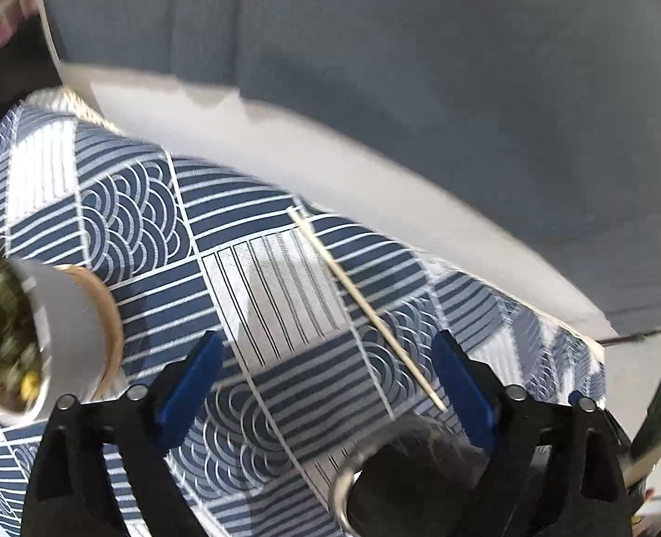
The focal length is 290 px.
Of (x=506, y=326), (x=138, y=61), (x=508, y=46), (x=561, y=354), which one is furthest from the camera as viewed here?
(x=561, y=354)

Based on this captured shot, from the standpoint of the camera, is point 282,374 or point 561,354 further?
point 561,354

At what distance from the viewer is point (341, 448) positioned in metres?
0.163

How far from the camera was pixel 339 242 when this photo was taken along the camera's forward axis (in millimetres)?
189

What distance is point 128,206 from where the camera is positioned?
141 millimetres

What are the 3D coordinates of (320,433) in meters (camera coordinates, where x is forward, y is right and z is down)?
(0.161, -0.006, 0.106)

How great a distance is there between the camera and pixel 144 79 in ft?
0.475

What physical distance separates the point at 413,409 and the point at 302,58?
0.239 m

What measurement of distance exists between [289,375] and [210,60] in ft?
0.657

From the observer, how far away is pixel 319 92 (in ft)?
0.483

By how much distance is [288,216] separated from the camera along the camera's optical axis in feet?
0.589

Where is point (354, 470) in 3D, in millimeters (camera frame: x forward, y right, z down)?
(152, 16, 132)

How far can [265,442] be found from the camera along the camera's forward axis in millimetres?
148

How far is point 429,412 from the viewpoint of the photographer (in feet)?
0.626

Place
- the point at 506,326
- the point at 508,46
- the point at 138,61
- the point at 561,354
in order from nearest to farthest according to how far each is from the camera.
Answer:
1. the point at 508,46
2. the point at 138,61
3. the point at 506,326
4. the point at 561,354

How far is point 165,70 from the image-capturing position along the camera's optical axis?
0.138m

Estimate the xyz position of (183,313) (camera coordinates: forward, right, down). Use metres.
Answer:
(0.146, -0.083, 0.026)

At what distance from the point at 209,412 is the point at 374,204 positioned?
184mm

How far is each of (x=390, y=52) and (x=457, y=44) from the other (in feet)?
0.113

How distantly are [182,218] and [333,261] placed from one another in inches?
3.89

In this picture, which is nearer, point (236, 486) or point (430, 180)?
point (236, 486)

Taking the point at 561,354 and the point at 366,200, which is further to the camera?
the point at 561,354

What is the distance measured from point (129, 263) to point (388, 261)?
17.0 cm
